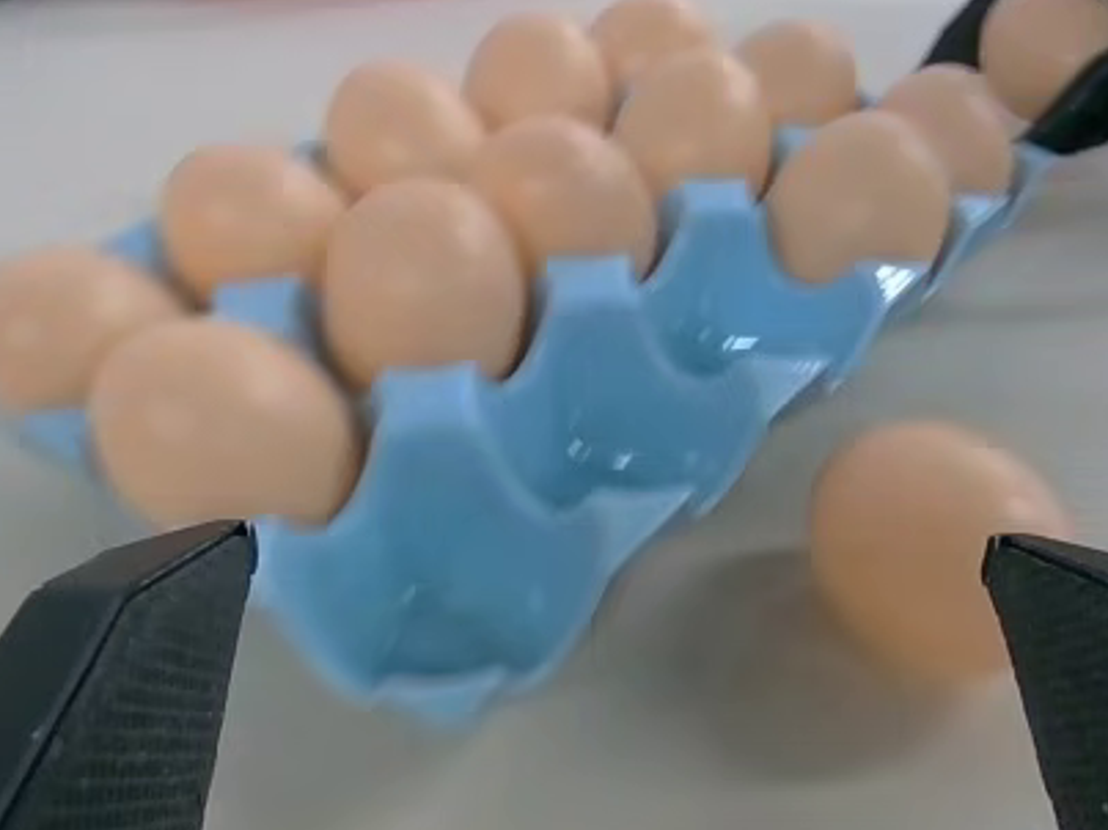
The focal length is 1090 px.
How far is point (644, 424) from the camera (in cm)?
19.8
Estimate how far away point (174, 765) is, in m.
0.082
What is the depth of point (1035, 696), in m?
0.096
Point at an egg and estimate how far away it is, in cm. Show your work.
Position in the image: (221, 421)
Edges: (89, 423), (353, 418)
Size in the image = √((353 - 89)² + (423 - 418)²) = 264 px
True size ≈ 4.0 cm
Distance from the camera = focal length × true size / size in the image = 1090 × 4.0 / 264 = 16.5 cm
